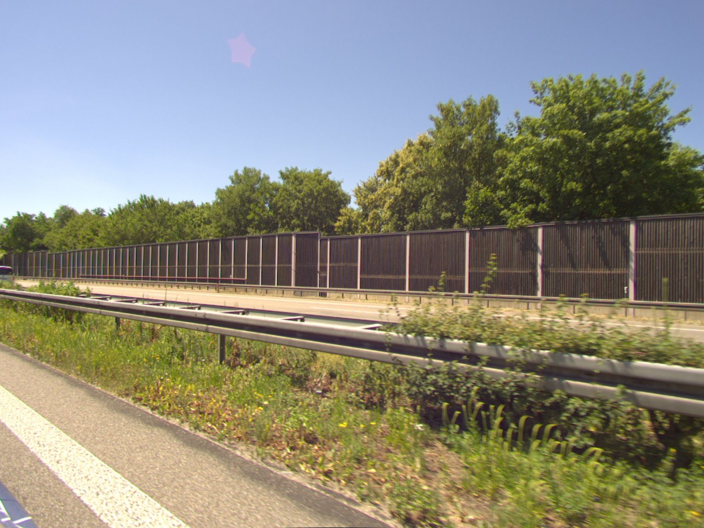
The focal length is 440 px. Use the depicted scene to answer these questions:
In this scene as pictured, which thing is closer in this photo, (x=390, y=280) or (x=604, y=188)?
(x=604, y=188)

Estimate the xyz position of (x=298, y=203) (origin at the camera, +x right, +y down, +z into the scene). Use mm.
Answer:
(-4841, -5273, 39503)

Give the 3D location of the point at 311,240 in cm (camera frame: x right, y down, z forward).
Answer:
(-313, -179, 3348)

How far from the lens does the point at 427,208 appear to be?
31112mm

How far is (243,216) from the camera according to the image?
41693 millimetres

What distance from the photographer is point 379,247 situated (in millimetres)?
29552

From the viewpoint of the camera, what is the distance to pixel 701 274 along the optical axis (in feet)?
62.1

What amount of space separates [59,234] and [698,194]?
3440 inches

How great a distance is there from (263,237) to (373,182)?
1009 cm

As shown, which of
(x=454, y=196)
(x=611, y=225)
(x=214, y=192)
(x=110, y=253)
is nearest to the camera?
(x=611, y=225)

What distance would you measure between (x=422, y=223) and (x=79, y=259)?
56812 millimetres

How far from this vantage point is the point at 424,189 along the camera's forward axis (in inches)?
1119

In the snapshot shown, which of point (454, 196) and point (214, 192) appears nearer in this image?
point (454, 196)

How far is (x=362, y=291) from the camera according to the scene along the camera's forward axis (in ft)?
91.0

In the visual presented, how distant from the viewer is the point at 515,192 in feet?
82.9

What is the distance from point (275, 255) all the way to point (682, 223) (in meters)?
25.9

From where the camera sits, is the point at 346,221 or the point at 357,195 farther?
the point at 346,221

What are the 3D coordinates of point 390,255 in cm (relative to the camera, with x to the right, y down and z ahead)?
(254, -53, 2897)

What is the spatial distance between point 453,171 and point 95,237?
55.1 meters

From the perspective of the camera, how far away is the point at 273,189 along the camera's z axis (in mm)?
43067

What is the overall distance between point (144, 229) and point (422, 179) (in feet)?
153

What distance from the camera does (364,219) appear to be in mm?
35529

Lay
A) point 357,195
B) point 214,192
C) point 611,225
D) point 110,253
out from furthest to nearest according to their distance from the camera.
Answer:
1. point 110,253
2. point 214,192
3. point 357,195
4. point 611,225
